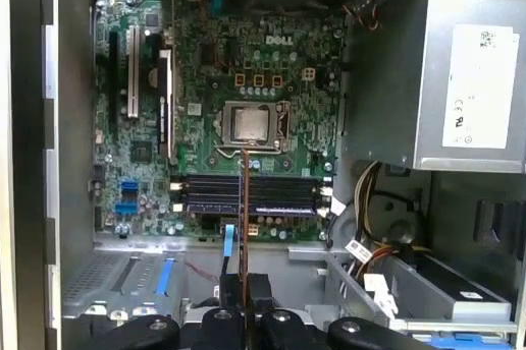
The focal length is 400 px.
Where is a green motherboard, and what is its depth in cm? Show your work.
Position in the image: (257, 77)
Opposite edges: (95, 112), (336, 118)
Size in the image = √((336 - 95)² + (118 - 112)²) = 241 px
Actual size ≈ 24.2 cm
Depth = focal length × actual size / size in the image = 400 × 24.2 / 241 = 40.2 cm
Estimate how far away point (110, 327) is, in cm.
28.6
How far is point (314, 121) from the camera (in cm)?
40.5
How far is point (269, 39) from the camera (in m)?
0.395
